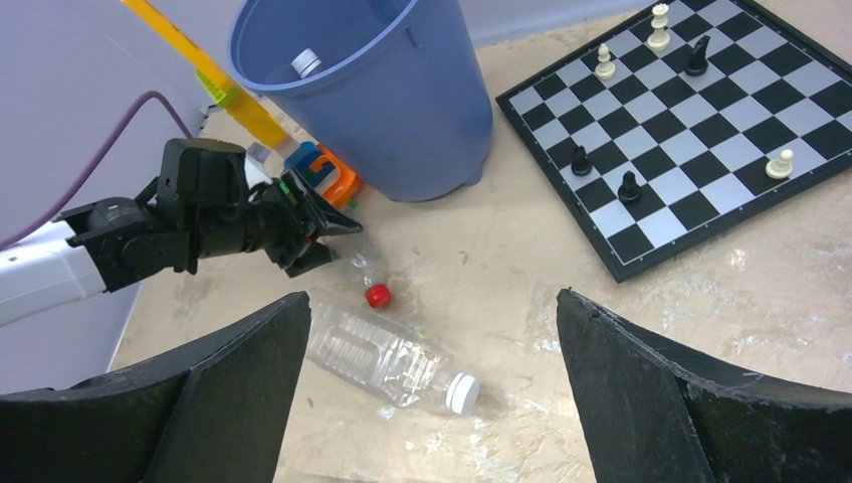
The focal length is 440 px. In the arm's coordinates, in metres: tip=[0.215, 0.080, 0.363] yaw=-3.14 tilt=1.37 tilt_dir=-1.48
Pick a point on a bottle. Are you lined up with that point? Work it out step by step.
Bottle: at (365, 347)
Spot straight below the gripper: (573, 443)
Offset right in the image ≈ -0.194 m
Offset up in the image ≈ 0.095 m
Image right, in the arm's axes = (cos(yaw), sin(yaw)) = (cos(-3.14), sin(-3.14)) = (-1.000, -0.002)
Image up, in the arm's axes = (-sin(yaw), cos(yaw)) = (0.002, -1.000)
Move = offset right · image right + offset up · image up = -0.194 · (-1.000, -0.002) + 0.095 · (0.002, -1.000) = (0.194, -0.095) m
Target = tip + move = (0.215, 0.080) + (0.194, -0.095) = (0.409, -0.015) m
Length of the move = √(0.194² + (-0.095)²) = 0.216 m
Lined up (within 0.02 m)? 0.216 ≥ 0.02, so no
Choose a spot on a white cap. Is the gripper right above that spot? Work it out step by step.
White cap: at (462, 392)
Spot straight below the gripper: (573, 443)
Offset right in the image ≈ -0.093 m
Offset up in the image ≈ 0.044 m
Image right, in the arm's axes = (cos(yaw), sin(yaw)) = (cos(-3.14), sin(-3.14)) = (-1.000, -0.002)
Image up, in the arm's axes = (-sin(yaw), cos(yaw)) = (0.002, -1.000)
Move = offset right · image right + offset up · image up = -0.093 · (-1.000, -0.002) + 0.044 · (0.002, -1.000) = (0.093, -0.044) m
Target = tip + move = (0.215, 0.080) + (0.093, -0.044) = (0.308, 0.036) m
Length of the move = √(0.093² + (-0.044)²) = 0.103 m
Lined up (within 0.02 m)? 0.103 ≥ 0.02, so no
